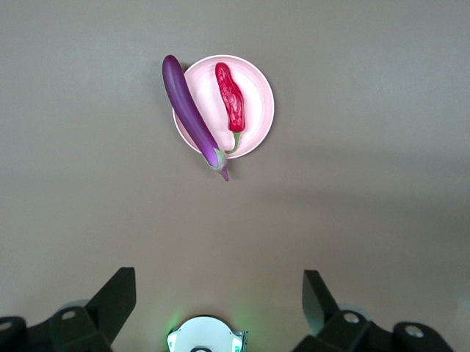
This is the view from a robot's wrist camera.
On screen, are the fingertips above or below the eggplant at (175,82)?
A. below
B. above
A. below

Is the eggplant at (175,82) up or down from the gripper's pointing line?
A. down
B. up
B. up

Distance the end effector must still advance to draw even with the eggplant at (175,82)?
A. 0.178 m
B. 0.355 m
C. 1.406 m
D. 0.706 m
B. 0.355 m

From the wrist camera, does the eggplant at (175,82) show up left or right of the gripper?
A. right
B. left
B. left

